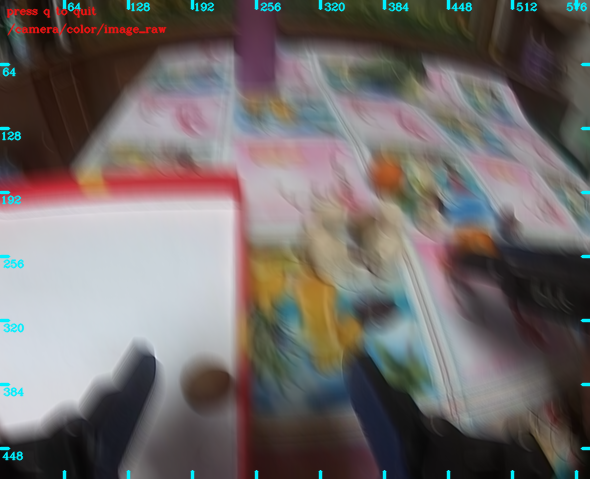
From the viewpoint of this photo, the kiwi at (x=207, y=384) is fifteen centimetres away.
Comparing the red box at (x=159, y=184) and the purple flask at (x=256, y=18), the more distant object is the purple flask.
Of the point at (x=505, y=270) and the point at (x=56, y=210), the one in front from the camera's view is the point at (x=505, y=270).
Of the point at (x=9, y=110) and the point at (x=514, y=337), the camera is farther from the point at (x=9, y=110).
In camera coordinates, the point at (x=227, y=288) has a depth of twenty-one centimetres.
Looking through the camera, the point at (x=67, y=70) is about one hundred two centimetres away.
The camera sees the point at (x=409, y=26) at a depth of one hundred eighteen centimetres.
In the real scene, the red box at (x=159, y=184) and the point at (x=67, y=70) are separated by one hundred thirty-two centimetres, point to point.
